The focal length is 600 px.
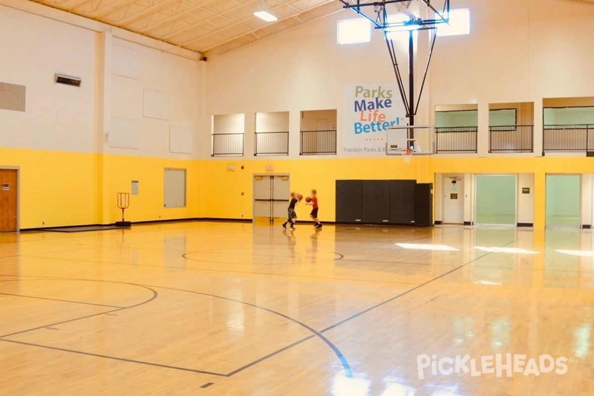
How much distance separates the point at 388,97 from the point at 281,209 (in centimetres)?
749

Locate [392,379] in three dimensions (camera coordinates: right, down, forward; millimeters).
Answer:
(805, 1536, 5090)

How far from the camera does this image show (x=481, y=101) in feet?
84.8

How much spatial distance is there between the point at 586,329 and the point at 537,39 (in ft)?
69.0

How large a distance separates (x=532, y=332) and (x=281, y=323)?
2.87m

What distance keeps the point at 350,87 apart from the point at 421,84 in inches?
129

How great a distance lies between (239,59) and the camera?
97.6 ft

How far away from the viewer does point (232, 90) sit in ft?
98.1

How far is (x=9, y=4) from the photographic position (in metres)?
20.8

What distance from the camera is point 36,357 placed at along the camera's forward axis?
5695 mm

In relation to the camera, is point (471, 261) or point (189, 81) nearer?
point (471, 261)

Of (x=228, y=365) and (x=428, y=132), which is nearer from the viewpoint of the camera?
(x=228, y=365)

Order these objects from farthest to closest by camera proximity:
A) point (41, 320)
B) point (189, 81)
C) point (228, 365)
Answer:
point (189, 81) → point (41, 320) → point (228, 365)

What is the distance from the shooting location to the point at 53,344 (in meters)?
6.19

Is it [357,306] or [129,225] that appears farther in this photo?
[129,225]

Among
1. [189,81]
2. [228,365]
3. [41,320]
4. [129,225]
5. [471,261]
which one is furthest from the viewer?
[189,81]

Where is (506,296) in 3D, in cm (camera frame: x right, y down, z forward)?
(315, 149, 909)

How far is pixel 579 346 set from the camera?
6133 millimetres

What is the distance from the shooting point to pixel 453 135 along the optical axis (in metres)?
27.9

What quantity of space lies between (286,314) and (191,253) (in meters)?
7.74

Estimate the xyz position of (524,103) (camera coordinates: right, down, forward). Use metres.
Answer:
(10.08, -4.18, 26.72)

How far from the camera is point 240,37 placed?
2930 cm

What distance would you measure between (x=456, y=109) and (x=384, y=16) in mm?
10057
